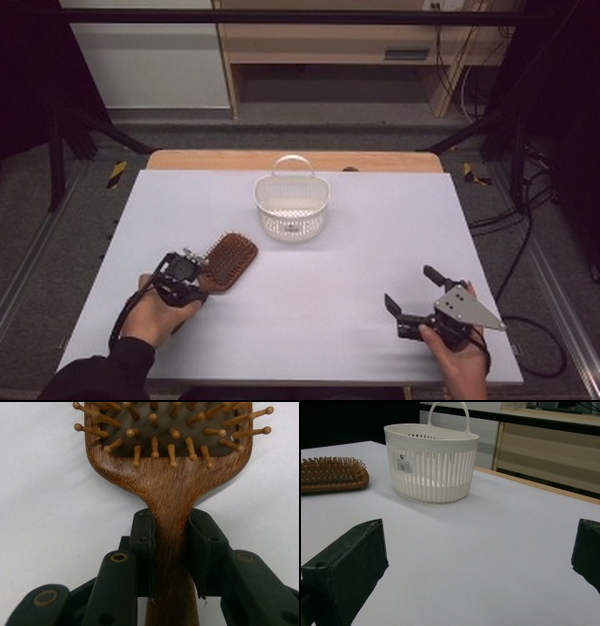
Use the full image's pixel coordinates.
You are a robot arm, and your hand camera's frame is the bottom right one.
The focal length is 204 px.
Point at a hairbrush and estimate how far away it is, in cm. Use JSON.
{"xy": [321, 474], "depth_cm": 33.5}
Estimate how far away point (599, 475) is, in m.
1.229
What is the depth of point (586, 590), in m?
0.198
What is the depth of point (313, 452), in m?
0.515
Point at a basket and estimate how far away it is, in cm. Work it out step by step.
Pixel: (431, 467)
Edge pixels: (388, 459), (477, 447)
Size in pixels = sqrt((477 - 388)^2 + (459 - 447)^2) = 90 px
Physical size: about 14.4 cm
Distance from the camera = focal length * physical size / size in pixels = 204 * 14.4 / 90 = 32.6 cm
